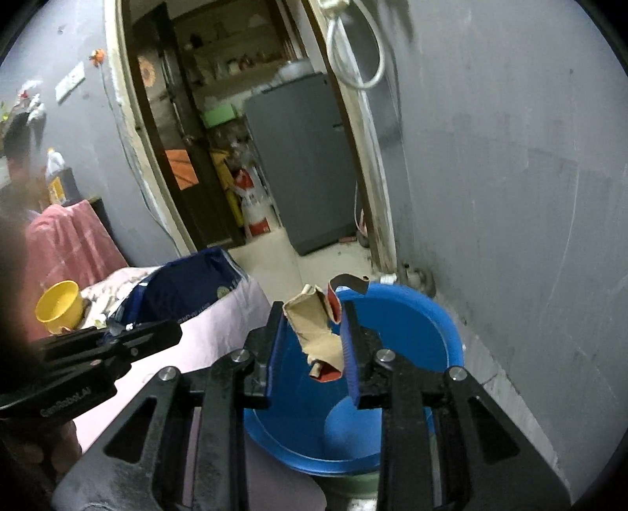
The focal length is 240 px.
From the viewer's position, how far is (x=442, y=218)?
0.647 m

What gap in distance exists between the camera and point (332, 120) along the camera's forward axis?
3.308 ft

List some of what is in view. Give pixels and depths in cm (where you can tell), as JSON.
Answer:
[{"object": "yellow cup", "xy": [59, 307]}, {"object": "grey fridge", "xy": [302, 165], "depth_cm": 107.6}]

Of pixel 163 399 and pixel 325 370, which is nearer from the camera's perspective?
pixel 163 399

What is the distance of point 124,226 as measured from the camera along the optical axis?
682 mm

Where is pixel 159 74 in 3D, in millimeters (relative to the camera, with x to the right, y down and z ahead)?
(-982, -1156, 1034)

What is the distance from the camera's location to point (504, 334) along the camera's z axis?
450mm

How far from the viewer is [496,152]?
0.343 metres

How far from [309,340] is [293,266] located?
116.6 cm

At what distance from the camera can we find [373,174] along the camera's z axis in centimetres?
77.8

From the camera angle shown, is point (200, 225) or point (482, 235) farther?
point (200, 225)

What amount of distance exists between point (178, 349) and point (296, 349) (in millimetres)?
186

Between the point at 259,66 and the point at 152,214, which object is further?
the point at 259,66

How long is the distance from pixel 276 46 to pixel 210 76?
1.954ft

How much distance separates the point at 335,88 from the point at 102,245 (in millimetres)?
950

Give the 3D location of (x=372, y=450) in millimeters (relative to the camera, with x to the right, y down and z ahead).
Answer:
(118, 372, 322)

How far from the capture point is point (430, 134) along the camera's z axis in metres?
0.545

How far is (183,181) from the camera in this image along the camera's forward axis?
55.05 inches
